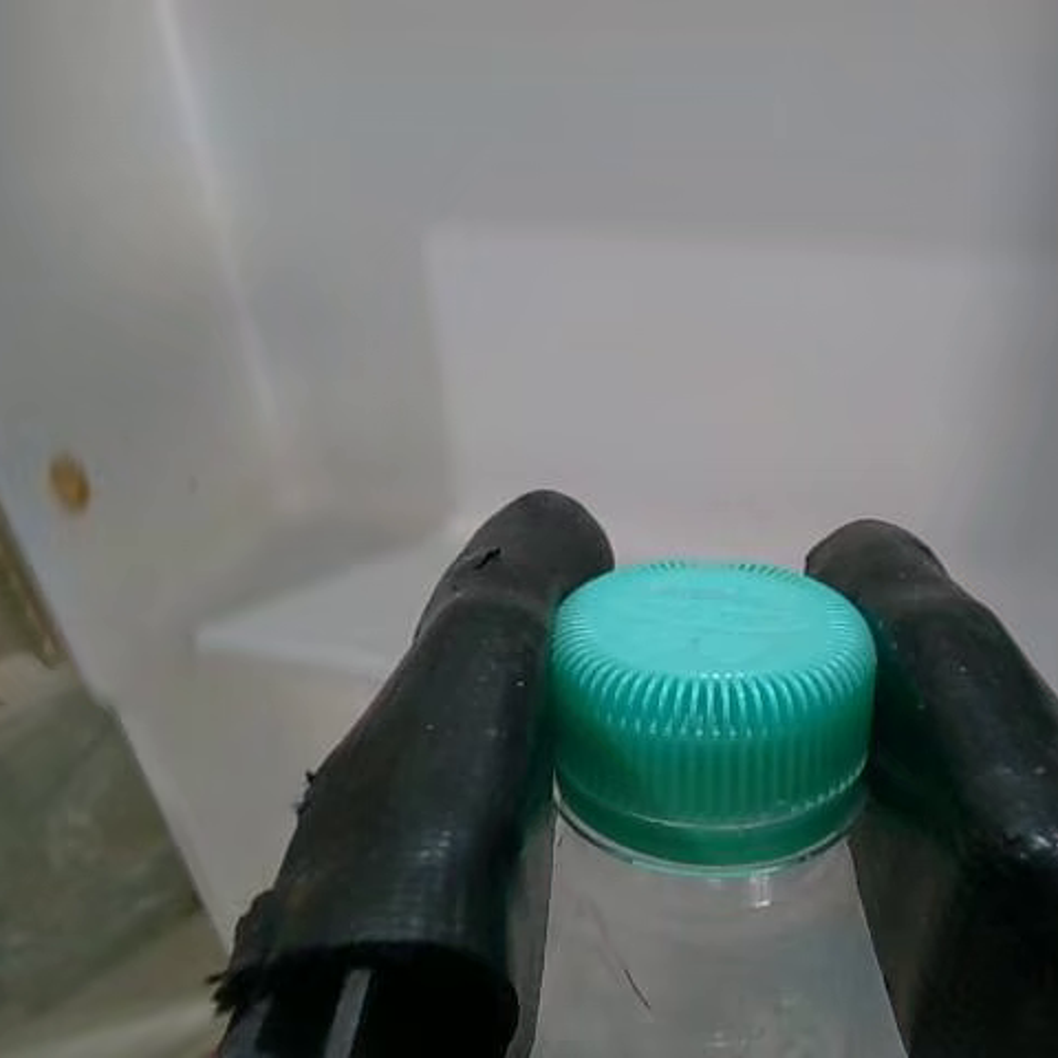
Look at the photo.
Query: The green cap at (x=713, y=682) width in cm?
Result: 2.5
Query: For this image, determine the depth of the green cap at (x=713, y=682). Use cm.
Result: 6.9
